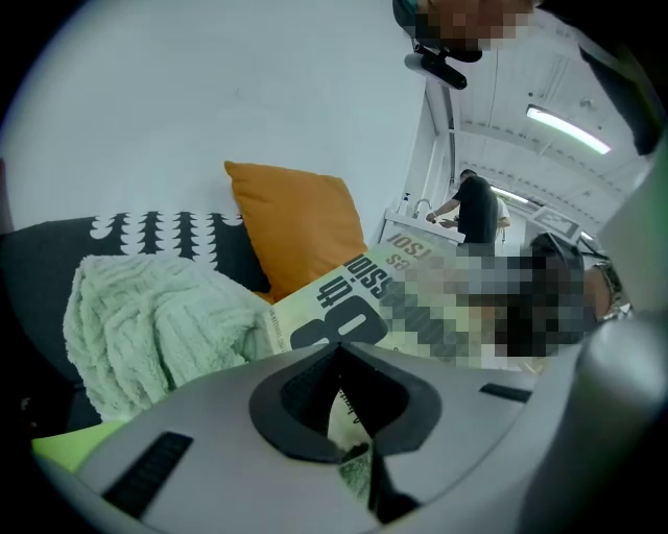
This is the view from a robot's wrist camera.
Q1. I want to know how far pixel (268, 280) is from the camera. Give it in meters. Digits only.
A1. 0.321

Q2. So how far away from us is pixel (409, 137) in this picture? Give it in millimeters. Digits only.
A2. 853

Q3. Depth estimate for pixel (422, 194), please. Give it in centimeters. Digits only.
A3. 230.4

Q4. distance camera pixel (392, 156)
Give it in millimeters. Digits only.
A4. 787

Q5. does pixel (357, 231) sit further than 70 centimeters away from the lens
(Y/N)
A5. N

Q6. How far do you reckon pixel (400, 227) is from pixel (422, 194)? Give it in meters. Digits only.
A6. 1.933

